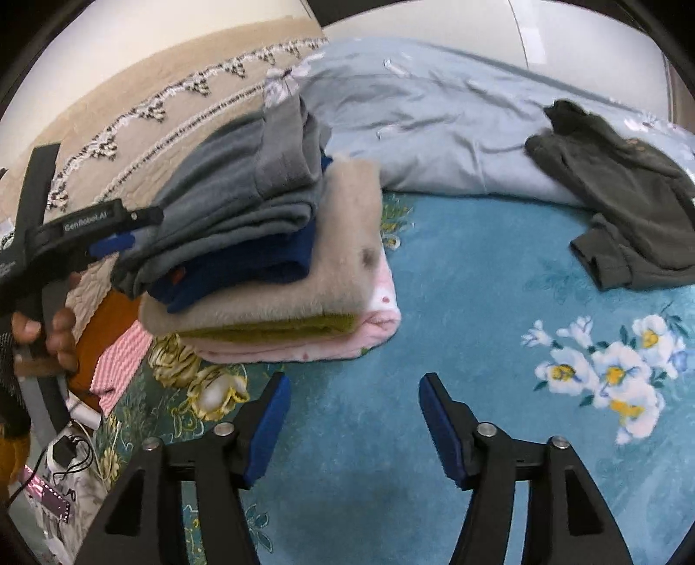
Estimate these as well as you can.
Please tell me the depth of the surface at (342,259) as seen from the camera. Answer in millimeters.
approx. 212 millimeters
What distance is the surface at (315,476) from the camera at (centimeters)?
approx. 21.1 centimeters
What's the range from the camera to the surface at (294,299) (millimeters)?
approx. 220 millimeters
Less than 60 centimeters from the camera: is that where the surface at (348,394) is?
yes
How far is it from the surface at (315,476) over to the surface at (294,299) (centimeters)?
approx. 16.5 centimeters
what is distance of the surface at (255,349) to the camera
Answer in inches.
approx. 12.0 inches
